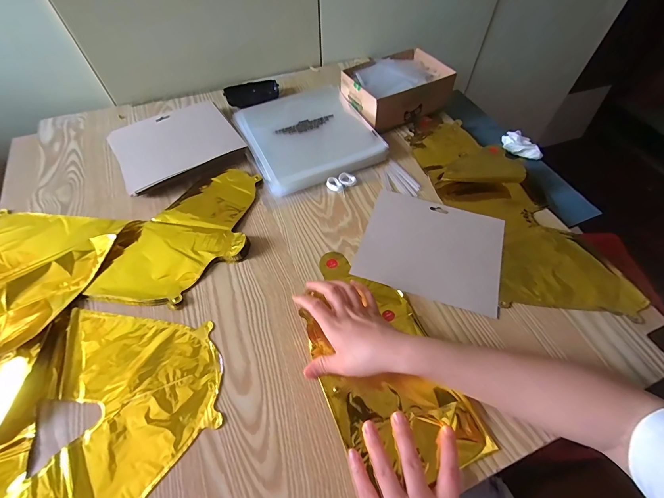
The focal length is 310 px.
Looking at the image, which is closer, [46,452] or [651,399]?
[651,399]

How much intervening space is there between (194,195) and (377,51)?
0.652 meters

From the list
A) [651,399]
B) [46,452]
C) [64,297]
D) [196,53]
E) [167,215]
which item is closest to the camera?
[651,399]

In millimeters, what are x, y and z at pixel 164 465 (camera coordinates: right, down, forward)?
(-170, 218, 314)

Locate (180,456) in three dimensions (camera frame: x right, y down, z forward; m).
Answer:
(-0.153, 0.210, 0.315)

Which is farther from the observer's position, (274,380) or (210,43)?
(210,43)

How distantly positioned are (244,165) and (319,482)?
48.2cm

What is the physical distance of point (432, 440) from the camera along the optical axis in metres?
0.321

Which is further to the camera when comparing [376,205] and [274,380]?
[376,205]

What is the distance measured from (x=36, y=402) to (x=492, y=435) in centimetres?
49.2

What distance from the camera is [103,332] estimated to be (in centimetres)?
38.5

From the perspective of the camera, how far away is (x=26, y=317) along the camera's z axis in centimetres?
39.4

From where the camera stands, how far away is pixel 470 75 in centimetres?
95.4

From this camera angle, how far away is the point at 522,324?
39.1 cm

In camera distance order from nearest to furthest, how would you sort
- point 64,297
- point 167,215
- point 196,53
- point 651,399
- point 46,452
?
1. point 651,399
2. point 46,452
3. point 64,297
4. point 167,215
5. point 196,53

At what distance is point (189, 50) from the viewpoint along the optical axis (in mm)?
673

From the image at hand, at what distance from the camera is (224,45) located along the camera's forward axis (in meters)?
0.691

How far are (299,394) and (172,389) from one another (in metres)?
0.144

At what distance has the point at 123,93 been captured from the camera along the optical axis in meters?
0.644

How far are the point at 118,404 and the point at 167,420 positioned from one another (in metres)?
0.059

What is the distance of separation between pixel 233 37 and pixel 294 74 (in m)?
0.149

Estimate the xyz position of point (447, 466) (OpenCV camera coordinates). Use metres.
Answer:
(0.110, 0.207, 0.297)

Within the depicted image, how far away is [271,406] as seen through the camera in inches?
13.36
